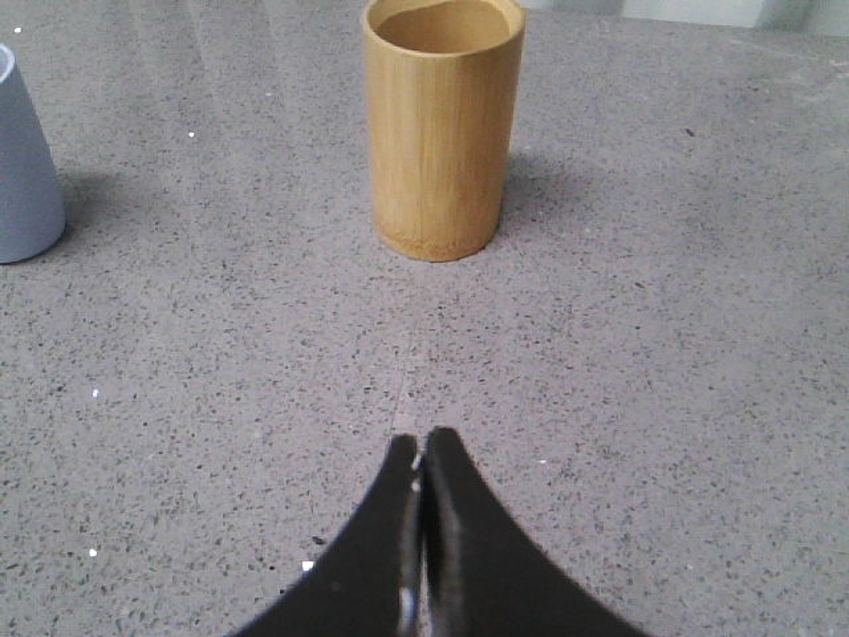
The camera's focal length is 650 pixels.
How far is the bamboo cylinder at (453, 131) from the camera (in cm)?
34.5
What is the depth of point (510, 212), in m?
0.421
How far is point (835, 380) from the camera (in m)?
0.335
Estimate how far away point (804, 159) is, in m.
0.468
